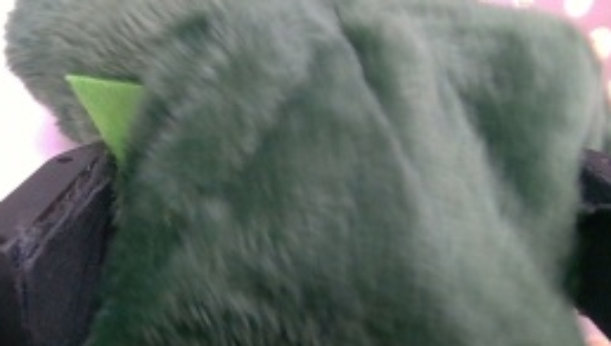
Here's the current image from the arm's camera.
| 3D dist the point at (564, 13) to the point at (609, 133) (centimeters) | 5.7 |
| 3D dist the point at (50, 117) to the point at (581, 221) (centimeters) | 13.6 |
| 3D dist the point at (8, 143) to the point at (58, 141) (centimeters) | 1.3 |
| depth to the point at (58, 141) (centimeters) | 14.3 |
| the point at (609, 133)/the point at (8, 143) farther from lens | point at (8, 143) |
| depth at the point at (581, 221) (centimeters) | 9.0 |
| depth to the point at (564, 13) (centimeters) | 14.7 |
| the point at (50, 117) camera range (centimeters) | 14.5 |
